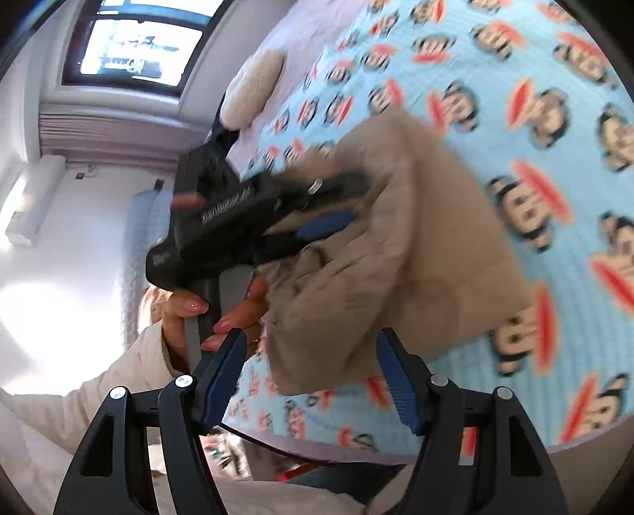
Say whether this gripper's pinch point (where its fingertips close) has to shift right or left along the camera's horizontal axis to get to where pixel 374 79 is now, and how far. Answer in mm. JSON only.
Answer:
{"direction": "right", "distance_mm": 107}

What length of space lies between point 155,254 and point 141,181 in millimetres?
2421

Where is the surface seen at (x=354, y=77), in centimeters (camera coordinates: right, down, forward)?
(8.4, -36.1, 34.2)

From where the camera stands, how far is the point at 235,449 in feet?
3.270

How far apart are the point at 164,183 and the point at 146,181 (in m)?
0.199

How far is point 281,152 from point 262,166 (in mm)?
93

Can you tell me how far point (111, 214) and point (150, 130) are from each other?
2.612 feet

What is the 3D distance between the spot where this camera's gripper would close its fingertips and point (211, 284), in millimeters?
64

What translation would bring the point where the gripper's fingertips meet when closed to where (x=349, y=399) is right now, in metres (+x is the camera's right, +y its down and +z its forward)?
(0.048, 0.124, 0.141)

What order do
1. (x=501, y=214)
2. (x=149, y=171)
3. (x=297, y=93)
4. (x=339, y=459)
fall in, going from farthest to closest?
(x=149, y=171), (x=297, y=93), (x=339, y=459), (x=501, y=214)

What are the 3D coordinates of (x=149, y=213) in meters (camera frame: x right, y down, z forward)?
(-1.235, -0.445, 1.540)

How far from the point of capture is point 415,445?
17.8 cm

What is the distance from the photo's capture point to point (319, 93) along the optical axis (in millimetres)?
426

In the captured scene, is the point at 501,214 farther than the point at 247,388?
No

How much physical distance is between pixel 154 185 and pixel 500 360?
8.473ft

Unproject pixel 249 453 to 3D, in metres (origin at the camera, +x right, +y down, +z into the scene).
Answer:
(-0.308, 0.920, 0.954)

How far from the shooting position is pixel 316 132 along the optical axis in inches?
16.62

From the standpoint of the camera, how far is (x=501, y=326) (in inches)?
5.44

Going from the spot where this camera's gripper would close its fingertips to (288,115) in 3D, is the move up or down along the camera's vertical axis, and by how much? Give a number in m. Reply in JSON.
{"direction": "up", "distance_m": 0.429}

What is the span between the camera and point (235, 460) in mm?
994

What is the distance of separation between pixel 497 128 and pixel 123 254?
189.1cm

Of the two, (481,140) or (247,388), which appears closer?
(481,140)

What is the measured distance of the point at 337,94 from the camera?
1.248ft

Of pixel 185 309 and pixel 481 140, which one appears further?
pixel 481 140

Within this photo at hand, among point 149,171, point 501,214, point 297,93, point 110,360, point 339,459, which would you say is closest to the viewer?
point 501,214

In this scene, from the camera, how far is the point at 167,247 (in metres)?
0.123

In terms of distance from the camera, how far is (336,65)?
0.379 metres
